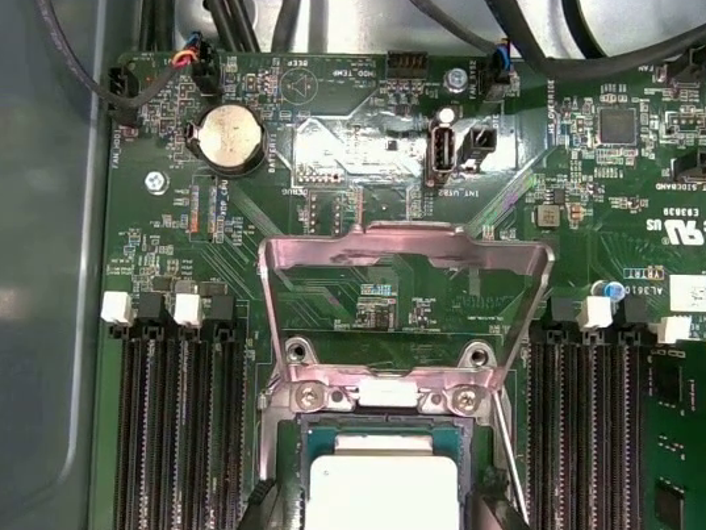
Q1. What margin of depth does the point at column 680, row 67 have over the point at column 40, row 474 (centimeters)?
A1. 3.0

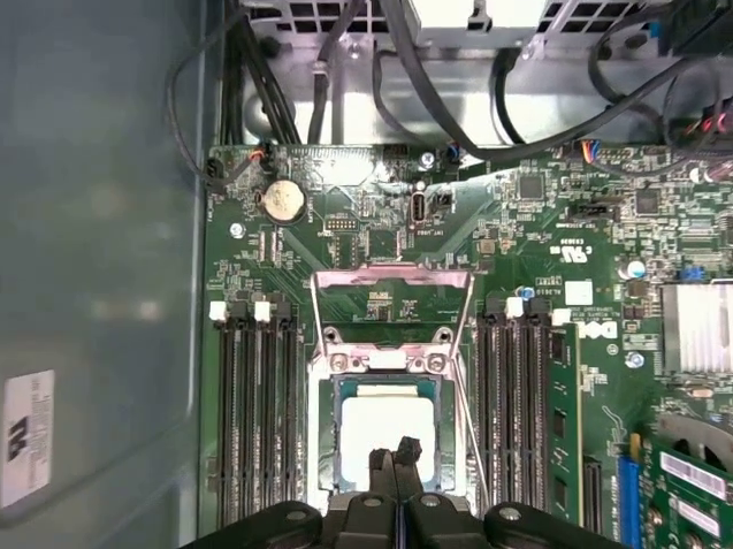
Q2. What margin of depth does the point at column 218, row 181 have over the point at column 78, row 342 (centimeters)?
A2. 8.2

